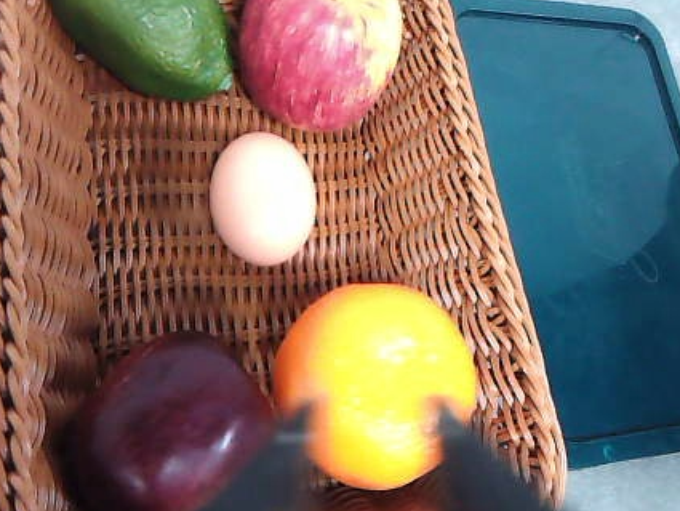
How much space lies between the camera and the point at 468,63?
0.411 metres

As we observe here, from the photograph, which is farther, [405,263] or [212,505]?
[405,263]

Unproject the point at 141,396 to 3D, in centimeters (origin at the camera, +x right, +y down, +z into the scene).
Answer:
(-6.2, 4.4, 23.5)

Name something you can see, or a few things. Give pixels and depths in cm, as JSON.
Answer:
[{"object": "basket", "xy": [24, 258], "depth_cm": 24.5}, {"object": "avocado", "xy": [141, 8], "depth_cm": 29.3}, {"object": "dark purple fruit", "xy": [165, 428], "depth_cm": 23.1}, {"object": "red apple", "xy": [320, 36], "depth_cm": 29.3}, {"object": "egg", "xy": [263, 199], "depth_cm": 29.3}]

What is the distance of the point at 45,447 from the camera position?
24.1cm

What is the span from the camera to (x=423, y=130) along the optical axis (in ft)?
1.099

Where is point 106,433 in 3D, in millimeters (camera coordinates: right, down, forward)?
(-73, 55, 234)

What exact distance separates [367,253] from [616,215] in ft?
0.518

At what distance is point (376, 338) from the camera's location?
0.264 meters

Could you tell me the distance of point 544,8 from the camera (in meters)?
0.440

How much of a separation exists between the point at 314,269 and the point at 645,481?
0.195 meters

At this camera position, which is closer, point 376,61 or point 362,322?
point 362,322

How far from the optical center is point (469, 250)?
309 mm

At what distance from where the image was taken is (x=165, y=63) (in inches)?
11.90

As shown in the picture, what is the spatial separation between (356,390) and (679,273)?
241 mm

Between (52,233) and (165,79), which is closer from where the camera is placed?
(52,233)

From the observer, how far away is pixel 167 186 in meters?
0.324

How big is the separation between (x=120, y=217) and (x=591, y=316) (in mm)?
238
